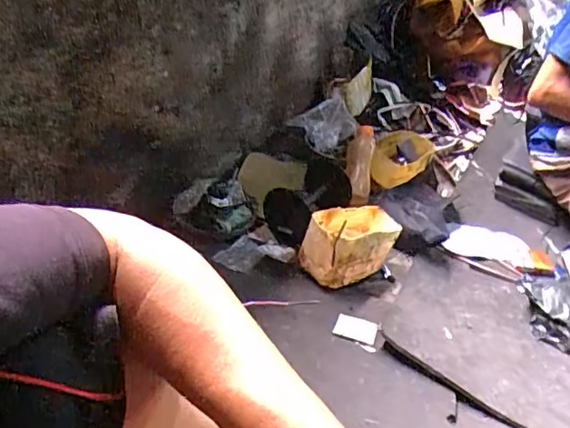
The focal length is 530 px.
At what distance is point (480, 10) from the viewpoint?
1954 mm

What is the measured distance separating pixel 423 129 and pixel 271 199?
73.3 cm

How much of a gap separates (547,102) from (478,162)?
37.8 cm

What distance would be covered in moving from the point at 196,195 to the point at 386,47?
3.167ft

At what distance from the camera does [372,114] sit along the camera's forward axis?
164.5cm

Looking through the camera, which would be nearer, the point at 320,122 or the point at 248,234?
the point at 248,234

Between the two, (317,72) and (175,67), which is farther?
(317,72)

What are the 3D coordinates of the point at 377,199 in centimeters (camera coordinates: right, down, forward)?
(21.9, -3.6, 125.6)

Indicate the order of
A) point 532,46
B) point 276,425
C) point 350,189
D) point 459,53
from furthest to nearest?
point 532,46 → point 459,53 → point 350,189 → point 276,425

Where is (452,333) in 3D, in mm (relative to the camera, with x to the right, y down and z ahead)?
(303, 216, 958)

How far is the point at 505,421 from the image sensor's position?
82.0 cm

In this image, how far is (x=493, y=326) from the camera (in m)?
1.01

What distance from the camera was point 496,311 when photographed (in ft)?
3.46

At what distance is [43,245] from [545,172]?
127.9 centimetres

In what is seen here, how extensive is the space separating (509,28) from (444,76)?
0.48 meters

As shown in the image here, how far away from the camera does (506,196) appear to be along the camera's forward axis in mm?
1388

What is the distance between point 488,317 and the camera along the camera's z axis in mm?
1032

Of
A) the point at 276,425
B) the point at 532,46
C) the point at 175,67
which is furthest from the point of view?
the point at 532,46

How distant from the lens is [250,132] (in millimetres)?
1316

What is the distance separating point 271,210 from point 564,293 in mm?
595

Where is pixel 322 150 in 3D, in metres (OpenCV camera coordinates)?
(0.099, -0.167, 1.384)

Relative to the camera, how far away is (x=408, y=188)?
50.92 inches

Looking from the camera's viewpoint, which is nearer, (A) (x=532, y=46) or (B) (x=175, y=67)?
(B) (x=175, y=67)
